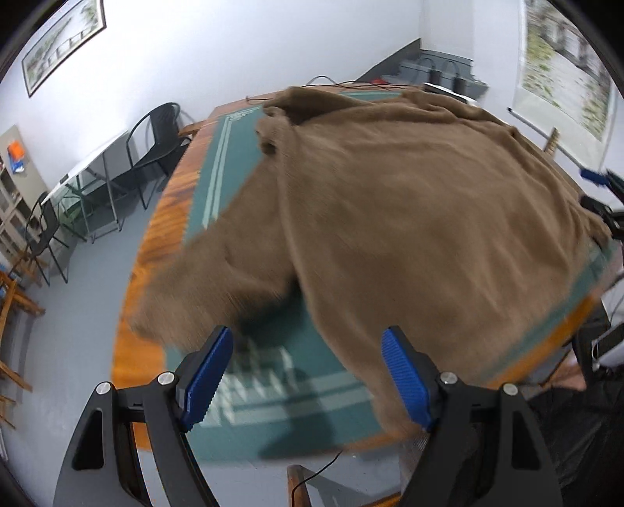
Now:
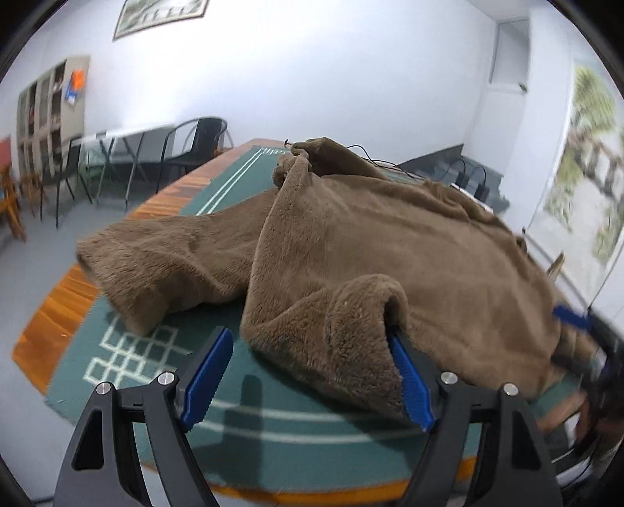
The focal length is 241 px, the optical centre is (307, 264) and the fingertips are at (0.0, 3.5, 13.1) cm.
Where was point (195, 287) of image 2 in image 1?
[258, 303]
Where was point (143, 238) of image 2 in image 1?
[185, 278]
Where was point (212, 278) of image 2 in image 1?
[267, 285]
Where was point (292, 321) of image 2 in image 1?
[351, 294]
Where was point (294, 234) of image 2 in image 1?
[315, 206]
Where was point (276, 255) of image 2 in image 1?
[310, 236]
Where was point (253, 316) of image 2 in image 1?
[318, 305]
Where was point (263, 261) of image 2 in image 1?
[302, 247]
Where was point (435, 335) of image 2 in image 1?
[473, 260]
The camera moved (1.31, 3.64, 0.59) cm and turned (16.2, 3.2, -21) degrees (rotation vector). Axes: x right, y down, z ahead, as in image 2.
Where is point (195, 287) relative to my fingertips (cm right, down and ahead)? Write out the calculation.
In image 1: (258, 303)
Lens distortion: small
With the camera's turn undone = (258, 303) rotated by (-16.2, -3.2, 21) degrees = (215, 352)
Shift in y = 352 - 287 = 65 px
Pixels from centre = 352 - 264 = 88 px
Depth = (focal length · move down - pixels from centre · move ahead) / shift = (241 · 3.64 - 88 · 0.59) / 65 = (877.24 - 51.92) / 65 = 825.32 / 65 = 12.7 cm
Right of the camera ≈ -6.4 cm
Down from the camera ≈ 1.3 cm
From the fingertips = (right, down, depth) - fingertips = (-6.4, 1.3, 12.7) - (0.0, 3.5, 13.1) = (-6.4, -2.2, -0.4) cm
Between the fingers? no
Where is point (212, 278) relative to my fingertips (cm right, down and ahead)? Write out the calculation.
In image 1: (267, 285)
Lens distortion: small
With the camera's turn undone = (267, 285) rotated by (-16.2, -3.2, 21) degrees = (232, 336)
Shift in y = 336 - 278 = 58 px
Pixels from centre = 336 - 264 = 72 px
Depth = (focal length · move down - pixels from centre · move ahead) / shift = (241 · 3.64 - 72 · 0.59) / 58 = (877.24 - 42.48) / 58 = 834.76 / 58 = 14.4 cm
Right of the camera ≈ -6.0 cm
Down from the camera ≈ 0.9 cm
From the fingertips = (right, down, depth) - fingertips = (-6.0, 0.9, 14.4) - (0.0, 3.5, 13.1) = (-6.0, -2.6, 1.3) cm
Between the fingers? no
